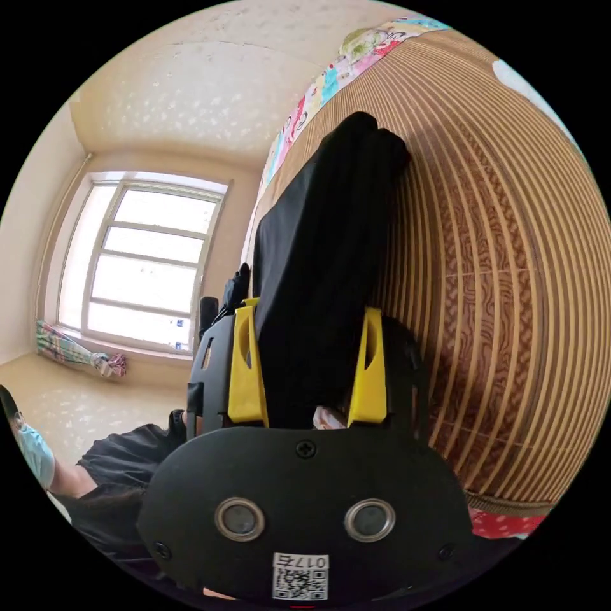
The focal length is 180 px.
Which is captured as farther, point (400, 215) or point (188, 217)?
point (188, 217)

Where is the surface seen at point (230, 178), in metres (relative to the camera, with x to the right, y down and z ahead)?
(-0.747, -1.296, 1.348)

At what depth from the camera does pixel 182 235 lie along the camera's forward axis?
1.387 meters

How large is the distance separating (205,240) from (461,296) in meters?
1.878

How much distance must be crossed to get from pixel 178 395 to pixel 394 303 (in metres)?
1.784

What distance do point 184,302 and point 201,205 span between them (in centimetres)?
100.7

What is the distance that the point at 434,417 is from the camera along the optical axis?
3.43 inches

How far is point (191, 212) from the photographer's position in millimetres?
1418

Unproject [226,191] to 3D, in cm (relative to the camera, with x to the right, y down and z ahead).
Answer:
(-75.7, -113.6, 136.0)

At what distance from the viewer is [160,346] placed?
4.306 ft

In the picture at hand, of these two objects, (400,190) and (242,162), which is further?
(242,162)

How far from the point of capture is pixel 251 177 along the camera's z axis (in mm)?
1427

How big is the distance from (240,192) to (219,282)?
2.924 feet

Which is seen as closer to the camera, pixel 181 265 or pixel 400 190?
pixel 400 190

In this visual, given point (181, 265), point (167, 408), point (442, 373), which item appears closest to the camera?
point (442, 373)

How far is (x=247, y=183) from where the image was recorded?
142.5 cm

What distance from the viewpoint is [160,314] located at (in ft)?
4.378

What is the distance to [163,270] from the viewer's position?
1.335 m

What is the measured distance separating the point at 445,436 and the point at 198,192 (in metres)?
2.181

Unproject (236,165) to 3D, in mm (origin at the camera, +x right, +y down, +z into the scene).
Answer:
(-707, -1465, 1345)

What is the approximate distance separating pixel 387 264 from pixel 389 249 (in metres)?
0.014

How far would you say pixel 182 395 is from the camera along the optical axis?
1.249 m

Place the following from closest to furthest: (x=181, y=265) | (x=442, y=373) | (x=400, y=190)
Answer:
(x=442, y=373) → (x=400, y=190) → (x=181, y=265)
